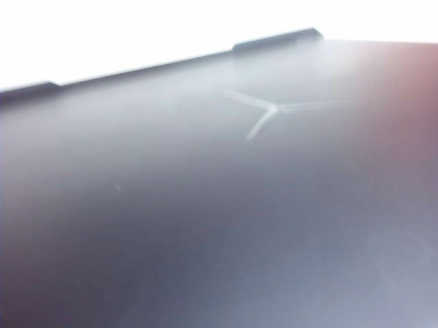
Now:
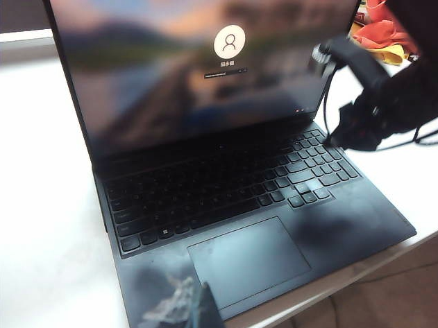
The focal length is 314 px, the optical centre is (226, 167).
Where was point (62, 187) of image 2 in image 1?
out of view
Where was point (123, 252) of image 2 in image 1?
out of view
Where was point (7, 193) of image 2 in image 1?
out of view
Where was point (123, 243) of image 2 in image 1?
out of view
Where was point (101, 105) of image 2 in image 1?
out of view
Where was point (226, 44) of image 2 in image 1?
out of view
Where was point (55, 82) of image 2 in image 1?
out of view
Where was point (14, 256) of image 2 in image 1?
out of view
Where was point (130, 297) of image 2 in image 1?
out of view
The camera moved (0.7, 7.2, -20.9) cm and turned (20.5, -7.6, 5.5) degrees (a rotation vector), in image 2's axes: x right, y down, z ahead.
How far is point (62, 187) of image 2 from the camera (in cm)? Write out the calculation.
Same point in image 1: out of view, so can't triangulate
Depth ~ 42.2 cm
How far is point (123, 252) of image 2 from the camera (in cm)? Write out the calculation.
Same point in image 1: out of view, so can't triangulate
Depth ~ 34.6 cm
